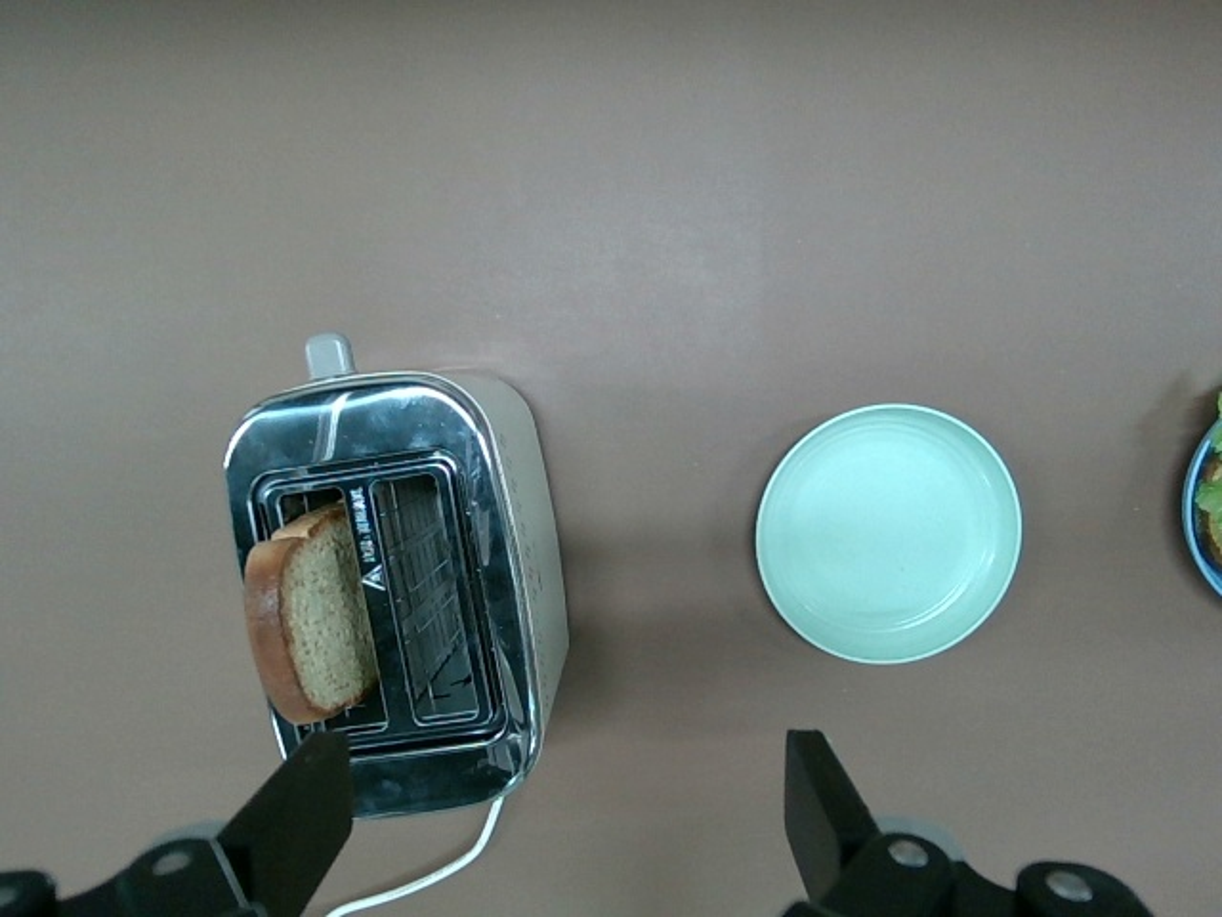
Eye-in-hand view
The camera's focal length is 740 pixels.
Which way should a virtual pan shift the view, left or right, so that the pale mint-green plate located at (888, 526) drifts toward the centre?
right
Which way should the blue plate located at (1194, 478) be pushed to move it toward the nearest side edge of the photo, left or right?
right
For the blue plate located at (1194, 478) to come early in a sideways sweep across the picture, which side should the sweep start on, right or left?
right
